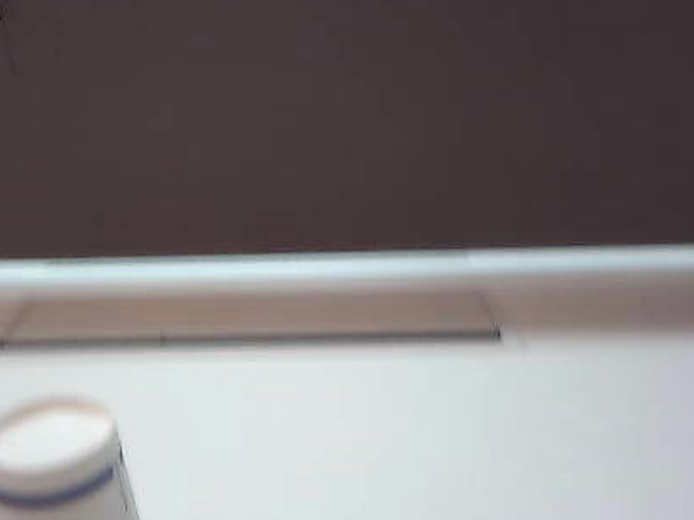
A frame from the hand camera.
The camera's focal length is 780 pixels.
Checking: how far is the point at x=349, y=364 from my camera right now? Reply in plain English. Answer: The depth of the point at x=349, y=364 is 552 mm.
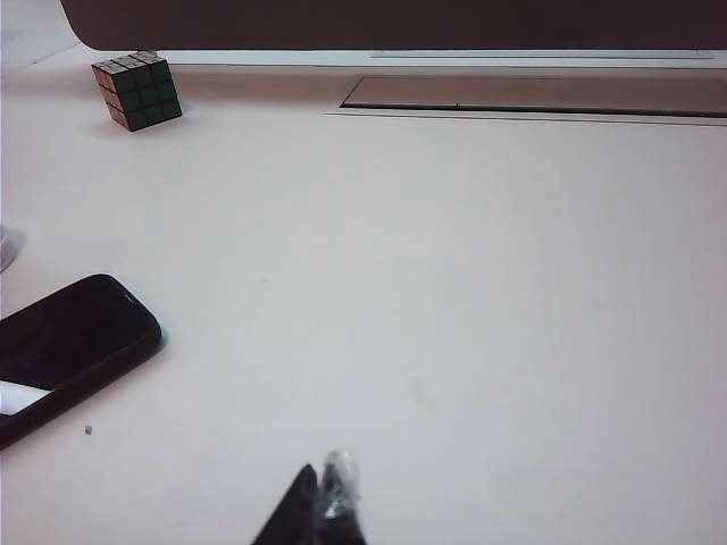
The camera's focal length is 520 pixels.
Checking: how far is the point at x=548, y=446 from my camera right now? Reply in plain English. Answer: The depth of the point at x=548, y=446 is 222 mm.
